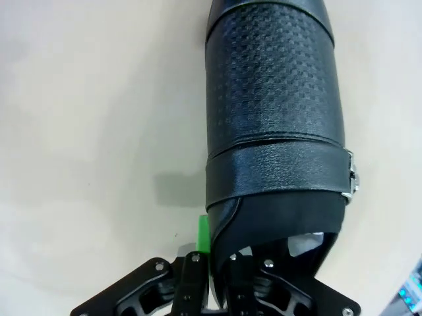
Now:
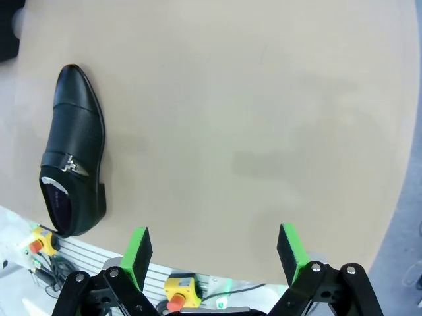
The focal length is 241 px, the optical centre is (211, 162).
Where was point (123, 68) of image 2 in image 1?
[107, 232]
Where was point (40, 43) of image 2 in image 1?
out of view
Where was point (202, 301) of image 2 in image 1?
out of view
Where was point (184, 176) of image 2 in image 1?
out of view
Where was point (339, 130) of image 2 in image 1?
[371, 266]
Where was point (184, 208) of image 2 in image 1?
out of view
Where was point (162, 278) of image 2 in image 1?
out of view
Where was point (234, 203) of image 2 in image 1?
out of view
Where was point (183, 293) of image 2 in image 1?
out of view
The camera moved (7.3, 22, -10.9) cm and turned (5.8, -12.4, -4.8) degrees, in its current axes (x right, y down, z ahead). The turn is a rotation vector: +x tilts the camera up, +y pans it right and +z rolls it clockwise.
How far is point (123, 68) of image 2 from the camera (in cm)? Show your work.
In image 1: (107, 232)
Lens distortion: too large to triangulate
Depth by eye ≈ 32.2 cm
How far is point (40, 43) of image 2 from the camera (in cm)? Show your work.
In image 1: out of view, so can't triangulate
Depth by eye ≈ 33.7 cm
